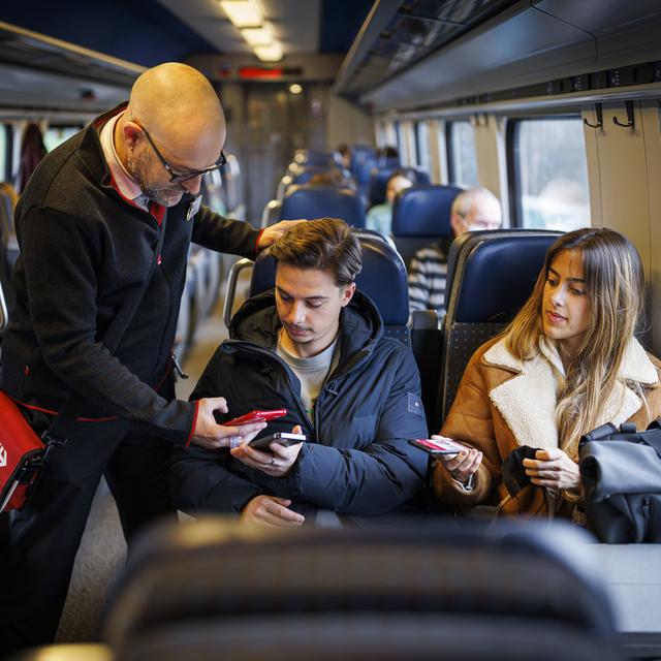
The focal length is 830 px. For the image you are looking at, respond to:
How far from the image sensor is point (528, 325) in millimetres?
2549

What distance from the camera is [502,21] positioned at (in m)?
4.17

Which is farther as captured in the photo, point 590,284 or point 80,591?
point 80,591

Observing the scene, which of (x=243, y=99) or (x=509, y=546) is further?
(x=243, y=99)

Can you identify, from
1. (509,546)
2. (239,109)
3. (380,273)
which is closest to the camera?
(509,546)

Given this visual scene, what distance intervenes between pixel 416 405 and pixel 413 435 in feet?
0.33

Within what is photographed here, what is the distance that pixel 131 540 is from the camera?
2.77 meters

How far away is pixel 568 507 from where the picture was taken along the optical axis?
7.64 ft

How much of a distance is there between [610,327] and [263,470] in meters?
1.07

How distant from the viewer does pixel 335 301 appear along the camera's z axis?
2.40 m

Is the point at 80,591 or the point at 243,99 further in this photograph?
the point at 243,99

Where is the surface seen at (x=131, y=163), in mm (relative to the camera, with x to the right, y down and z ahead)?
(-487, -409, 2041)

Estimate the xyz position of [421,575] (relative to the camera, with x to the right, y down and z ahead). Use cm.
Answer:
(7, 20, 67)

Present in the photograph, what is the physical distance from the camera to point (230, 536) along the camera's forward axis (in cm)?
71

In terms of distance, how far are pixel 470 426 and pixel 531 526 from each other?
1.81 m

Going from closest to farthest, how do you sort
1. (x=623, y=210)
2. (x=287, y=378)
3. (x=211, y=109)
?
(x=211, y=109)
(x=287, y=378)
(x=623, y=210)

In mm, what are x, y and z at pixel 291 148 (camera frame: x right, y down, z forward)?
(-940, -4424, 20219)

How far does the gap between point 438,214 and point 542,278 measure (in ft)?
11.5

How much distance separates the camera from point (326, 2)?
31.4 ft

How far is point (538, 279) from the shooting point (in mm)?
2598

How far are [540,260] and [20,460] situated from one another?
177 centimetres

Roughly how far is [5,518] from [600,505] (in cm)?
157

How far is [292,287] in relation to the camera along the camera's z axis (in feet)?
7.71
